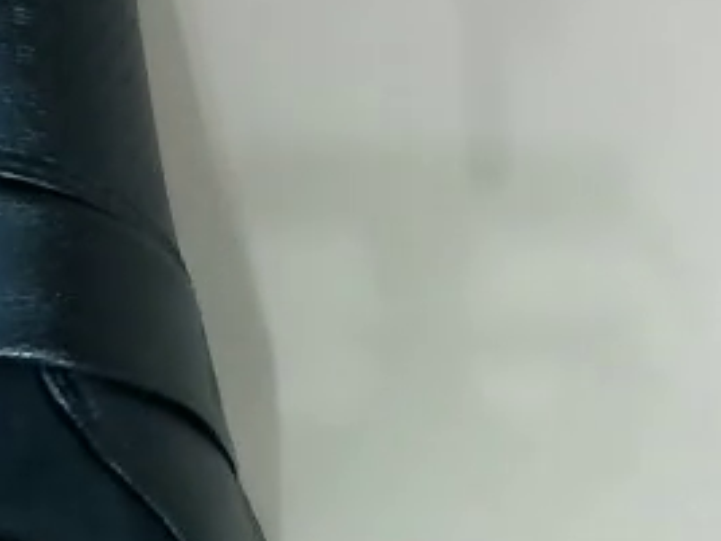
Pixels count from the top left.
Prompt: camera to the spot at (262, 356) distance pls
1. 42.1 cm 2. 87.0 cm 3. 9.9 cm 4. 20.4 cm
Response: 4. 20.4 cm

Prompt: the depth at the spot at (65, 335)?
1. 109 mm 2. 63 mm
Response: 1. 109 mm

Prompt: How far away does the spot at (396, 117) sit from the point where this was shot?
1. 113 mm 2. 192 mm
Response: 2. 192 mm

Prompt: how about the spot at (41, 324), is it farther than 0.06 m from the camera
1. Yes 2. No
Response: 1. Yes

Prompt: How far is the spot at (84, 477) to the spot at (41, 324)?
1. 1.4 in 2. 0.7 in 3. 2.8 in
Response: 2. 0.7 in

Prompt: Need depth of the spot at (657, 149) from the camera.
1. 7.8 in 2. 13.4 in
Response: 1. 7.8 in

